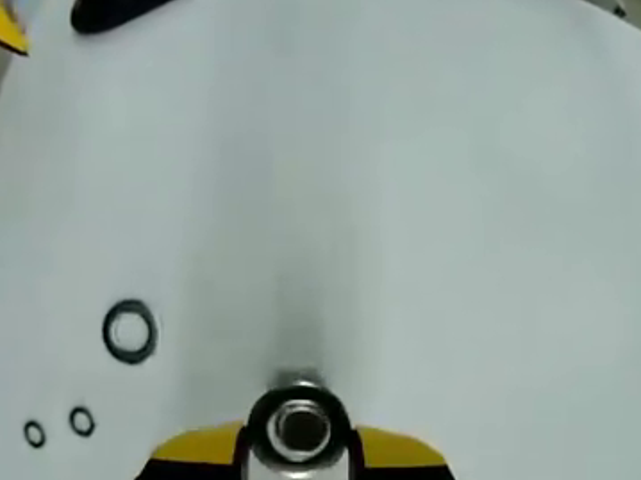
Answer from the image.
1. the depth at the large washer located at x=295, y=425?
116 mm
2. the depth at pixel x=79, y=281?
183 mm
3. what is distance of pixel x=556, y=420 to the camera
183 mm
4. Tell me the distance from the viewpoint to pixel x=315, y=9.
237 mm
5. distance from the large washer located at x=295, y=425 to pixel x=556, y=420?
177 mm
